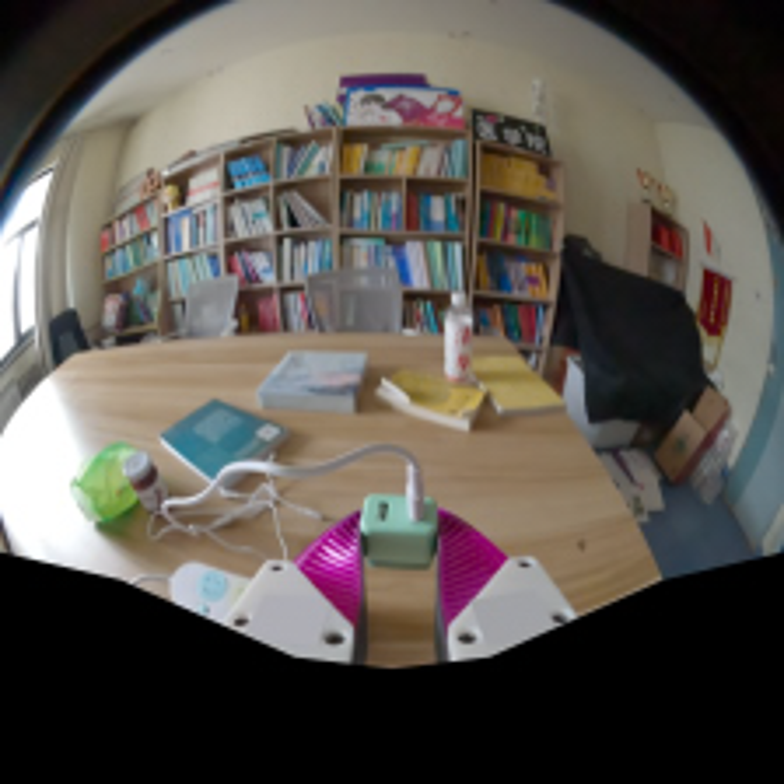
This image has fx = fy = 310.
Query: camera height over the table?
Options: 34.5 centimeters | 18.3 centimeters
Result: 34.5 centimeters
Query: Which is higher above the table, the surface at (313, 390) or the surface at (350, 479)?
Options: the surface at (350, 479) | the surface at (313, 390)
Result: the surface at (313, 390)
